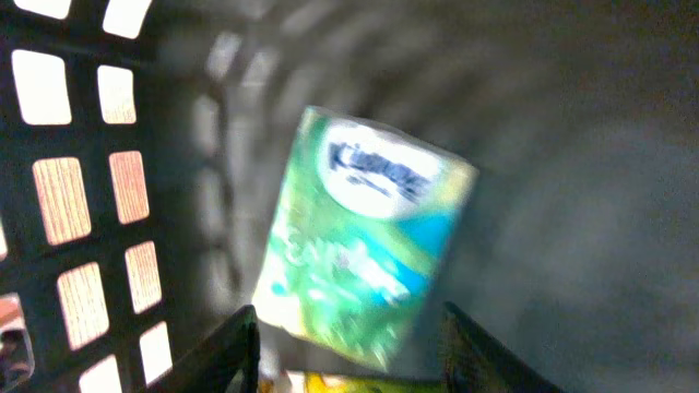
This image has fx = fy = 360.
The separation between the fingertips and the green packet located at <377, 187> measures 4 centimetres.
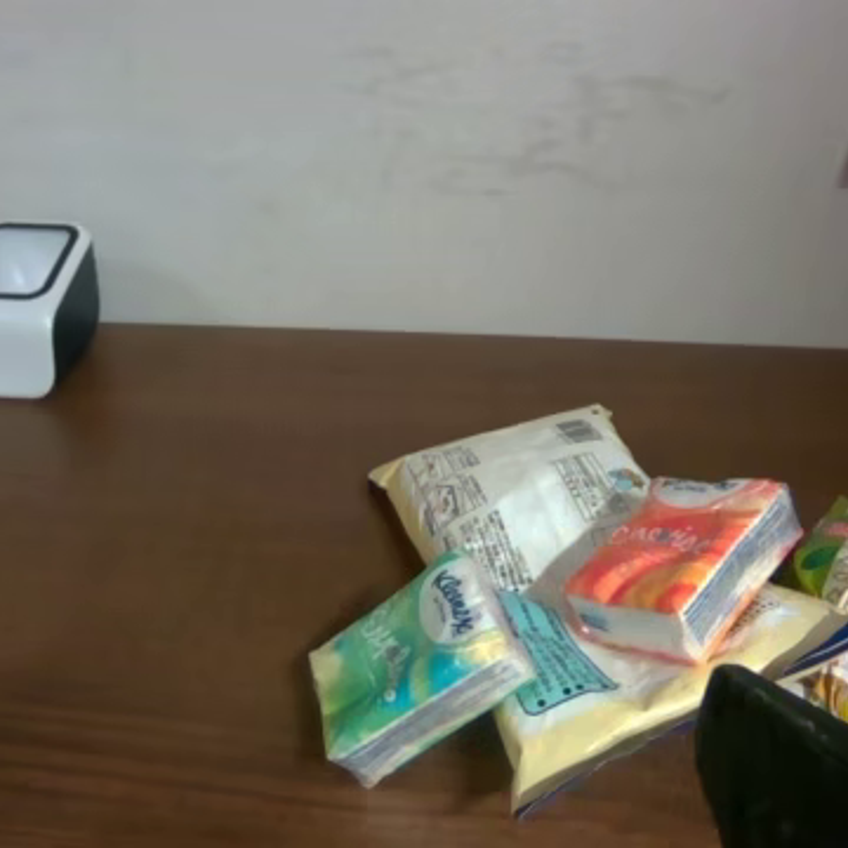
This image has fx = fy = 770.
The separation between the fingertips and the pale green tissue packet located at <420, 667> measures 16 centimetres.
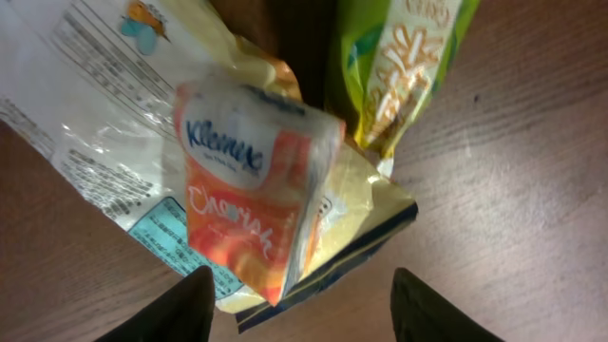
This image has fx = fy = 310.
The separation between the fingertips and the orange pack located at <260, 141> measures 5 centimetres.
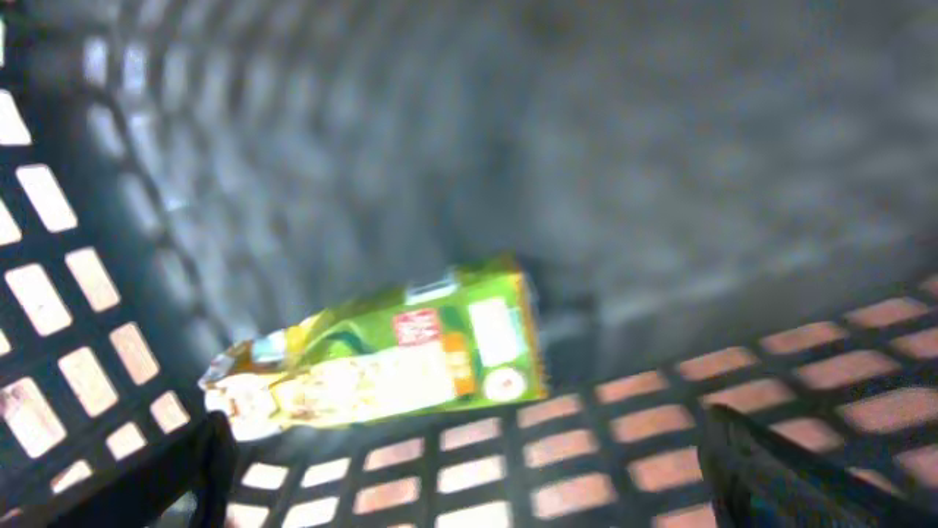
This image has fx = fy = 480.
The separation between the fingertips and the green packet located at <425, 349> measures 8 centimetres.
